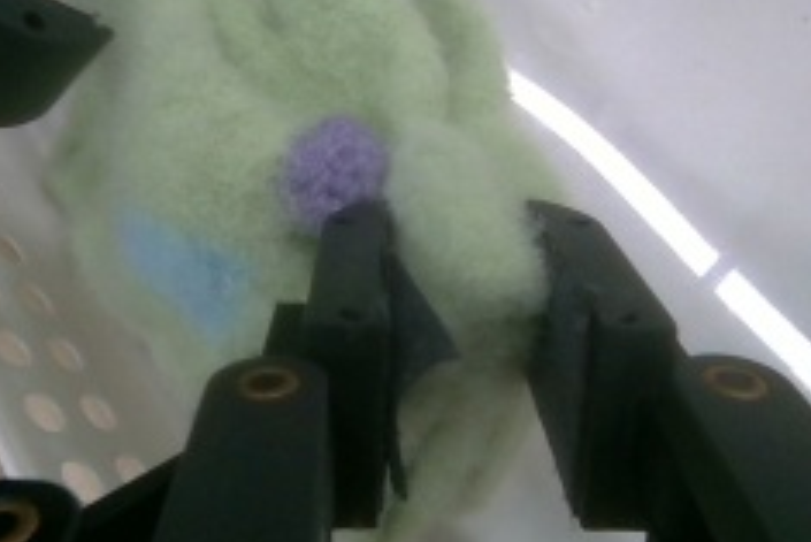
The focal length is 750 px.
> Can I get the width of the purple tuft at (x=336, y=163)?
1.4 cm
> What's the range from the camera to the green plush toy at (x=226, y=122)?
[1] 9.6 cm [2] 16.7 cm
[1] 9.6 cm
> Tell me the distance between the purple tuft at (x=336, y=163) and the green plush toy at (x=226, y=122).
1.5 cm
